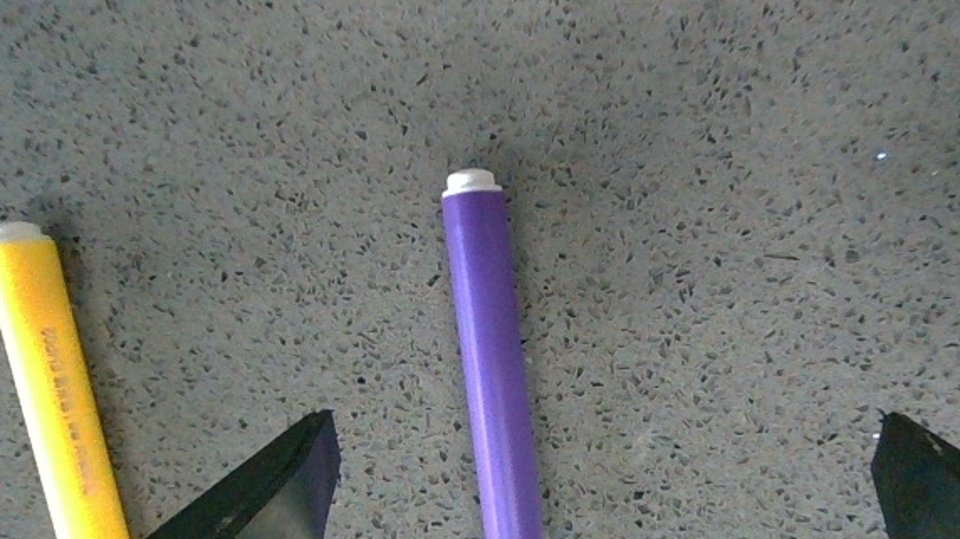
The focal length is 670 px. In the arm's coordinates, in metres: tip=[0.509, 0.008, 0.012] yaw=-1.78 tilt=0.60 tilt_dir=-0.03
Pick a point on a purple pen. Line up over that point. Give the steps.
Purple pen: pixel (494, 415)
Where the gripper would land: (600, 400)
Error right in the picture: about -0.026 m
Error up in the picture: about -0.003 m
Picture right, in the arm's axes = (cos(yaw), sin(yaw)) = (cos(-1.78), sin(-1.78)) = (-0.208, -0.978)
Picture up, in the arm's axes = (-sin(yaw), cos(yaw)) = (0.978, -0.208)
Move = error right * picture right + error up * picture up = -0.026 * (-0.208, -0.978) + (-0.003) * (0.978, -0.208) = (0.002, 0.026) m
New position = tip + move = (0.509, 0.008) + (0.002, 0.026) = (0.511, 0.034) m
Length of the move = sqrt(0.002^2 + 0.026^2) = 0.026 m
Lined up to begin with (within 0.02 m)? 0.026 >= 0.02, so no
